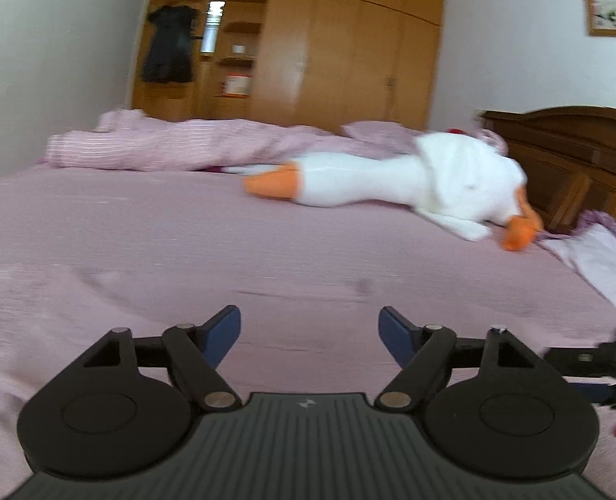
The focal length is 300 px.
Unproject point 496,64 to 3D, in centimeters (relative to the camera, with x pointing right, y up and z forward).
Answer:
(133.7, 130.8, 149.0)

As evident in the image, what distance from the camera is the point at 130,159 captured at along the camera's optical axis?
2.273 feet

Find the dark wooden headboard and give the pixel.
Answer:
(567, 152)

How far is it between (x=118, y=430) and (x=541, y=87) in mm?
2022

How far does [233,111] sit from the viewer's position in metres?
2.464

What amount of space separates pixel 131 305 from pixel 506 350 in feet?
0.969

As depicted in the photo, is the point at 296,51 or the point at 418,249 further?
the point at 296,51

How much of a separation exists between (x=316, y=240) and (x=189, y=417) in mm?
440

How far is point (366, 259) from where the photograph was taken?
0.452m

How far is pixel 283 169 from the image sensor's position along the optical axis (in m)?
0.614

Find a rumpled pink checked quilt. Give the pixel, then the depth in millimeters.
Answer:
(170,139), 742 millimeters

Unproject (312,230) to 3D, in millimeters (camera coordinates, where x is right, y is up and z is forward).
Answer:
(9, 33, 521)

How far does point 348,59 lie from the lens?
2223 mm

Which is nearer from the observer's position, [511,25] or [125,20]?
[511,25]

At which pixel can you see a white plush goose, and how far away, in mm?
[412,180], 718 mm

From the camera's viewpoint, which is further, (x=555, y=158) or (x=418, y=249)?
(x=555, y=158)

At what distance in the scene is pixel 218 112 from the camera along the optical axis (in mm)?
2495

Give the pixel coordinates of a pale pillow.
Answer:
(595, 259)

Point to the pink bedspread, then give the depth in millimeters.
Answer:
(150, 247), 368 millimeters

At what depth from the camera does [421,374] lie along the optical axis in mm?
71

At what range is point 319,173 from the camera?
0.623 metres

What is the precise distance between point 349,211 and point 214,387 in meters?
0.625
